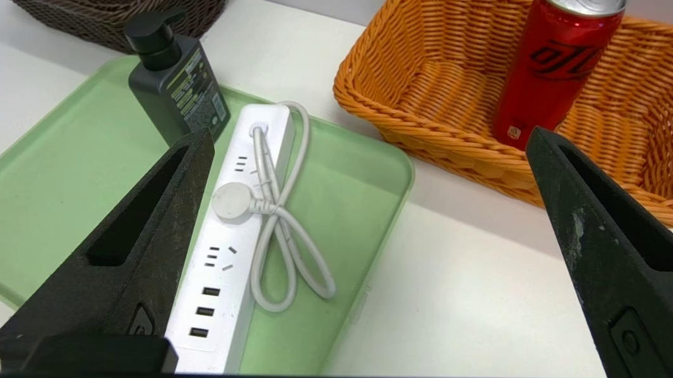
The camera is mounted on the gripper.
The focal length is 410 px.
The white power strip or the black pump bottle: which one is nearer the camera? The white power strip.
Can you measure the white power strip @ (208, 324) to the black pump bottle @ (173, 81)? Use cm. Approximately 18.8 centimetres.
